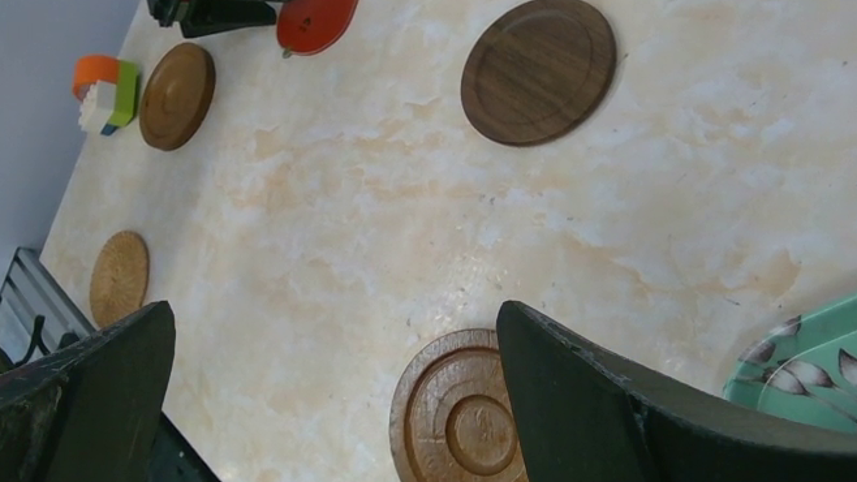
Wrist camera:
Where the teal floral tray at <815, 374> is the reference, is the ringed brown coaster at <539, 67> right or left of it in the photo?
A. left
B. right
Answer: A
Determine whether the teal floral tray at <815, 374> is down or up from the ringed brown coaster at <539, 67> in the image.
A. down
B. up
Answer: A
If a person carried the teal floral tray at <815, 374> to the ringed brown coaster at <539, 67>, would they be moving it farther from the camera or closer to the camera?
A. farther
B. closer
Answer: A
